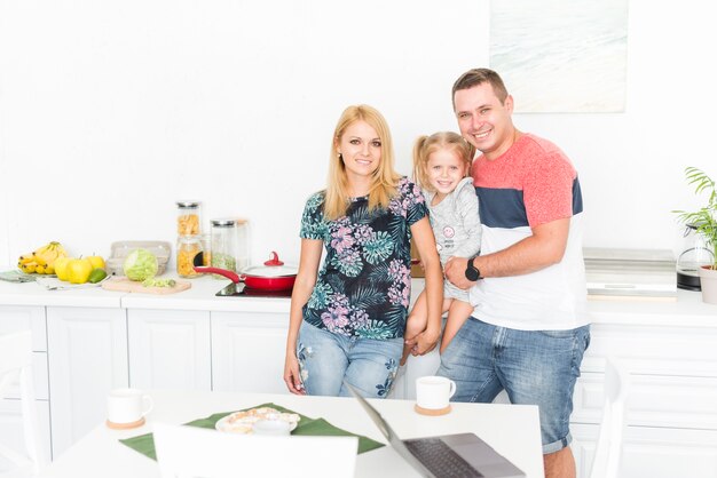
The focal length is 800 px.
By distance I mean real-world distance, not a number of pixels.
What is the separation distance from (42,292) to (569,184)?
5.99 ft

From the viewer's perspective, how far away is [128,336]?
2762mm

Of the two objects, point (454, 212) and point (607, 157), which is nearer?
point (454, 212)

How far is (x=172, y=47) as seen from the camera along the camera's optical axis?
3.12 metres

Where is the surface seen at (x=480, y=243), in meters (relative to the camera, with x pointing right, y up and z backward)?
(0.36, -0.01, -2.36)

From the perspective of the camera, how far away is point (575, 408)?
253cm

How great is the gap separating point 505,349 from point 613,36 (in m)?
1.29

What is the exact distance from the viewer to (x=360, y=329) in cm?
227

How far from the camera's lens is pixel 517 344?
220 centimetres

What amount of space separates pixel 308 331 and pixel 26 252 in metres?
1.58

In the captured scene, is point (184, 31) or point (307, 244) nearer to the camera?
point (307, 244)

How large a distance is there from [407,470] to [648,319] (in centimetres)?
127

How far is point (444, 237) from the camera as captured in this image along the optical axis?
7.87 ft

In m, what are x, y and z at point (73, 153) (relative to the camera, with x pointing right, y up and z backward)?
(-1.14, 0.34, -3.23)

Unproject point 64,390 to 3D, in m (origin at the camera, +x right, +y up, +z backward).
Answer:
(-1.03, -0.53, -2.81)

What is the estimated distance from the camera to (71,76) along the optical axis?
10.5ft

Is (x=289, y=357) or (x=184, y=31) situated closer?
(x=289, y=357)

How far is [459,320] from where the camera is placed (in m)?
2.36

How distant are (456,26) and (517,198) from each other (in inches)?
39.5

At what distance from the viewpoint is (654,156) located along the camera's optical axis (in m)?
2.89

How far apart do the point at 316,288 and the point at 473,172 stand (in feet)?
1.89
